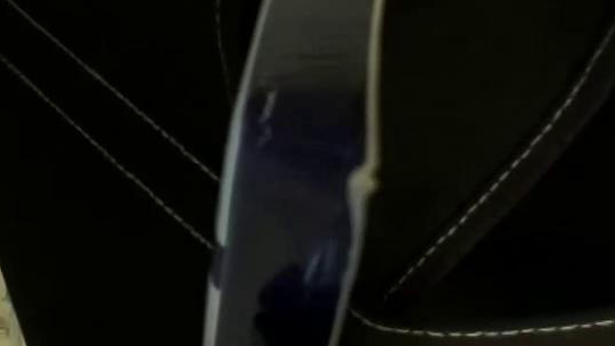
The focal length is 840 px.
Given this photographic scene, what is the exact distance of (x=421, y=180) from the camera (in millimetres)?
306

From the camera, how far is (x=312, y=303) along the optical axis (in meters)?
0.139

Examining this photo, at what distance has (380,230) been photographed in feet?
1.014

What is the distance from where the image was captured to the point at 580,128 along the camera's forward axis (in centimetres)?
28.7

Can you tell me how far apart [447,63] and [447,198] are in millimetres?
46

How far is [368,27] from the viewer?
0.133 m

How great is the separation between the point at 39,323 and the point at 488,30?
0.235m

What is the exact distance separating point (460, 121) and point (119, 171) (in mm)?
161

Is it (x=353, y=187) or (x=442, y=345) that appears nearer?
(x=353, y=187)

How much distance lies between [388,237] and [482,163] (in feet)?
0.130

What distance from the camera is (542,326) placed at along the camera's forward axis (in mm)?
273

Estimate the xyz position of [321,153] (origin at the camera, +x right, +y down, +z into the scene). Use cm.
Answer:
(0.2, -0.3, 12.7)

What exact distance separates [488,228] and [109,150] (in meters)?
0.180

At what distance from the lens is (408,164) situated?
309 millimetres

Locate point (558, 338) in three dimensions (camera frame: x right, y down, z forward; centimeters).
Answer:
(7.6, 5.2, 27.2)

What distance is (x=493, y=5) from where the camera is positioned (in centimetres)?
29.2

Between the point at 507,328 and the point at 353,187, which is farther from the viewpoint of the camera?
the point at 507,328

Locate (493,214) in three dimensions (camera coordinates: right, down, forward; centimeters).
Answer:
(6.0, 1.5, 29.2)

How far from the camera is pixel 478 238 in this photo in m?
0.295
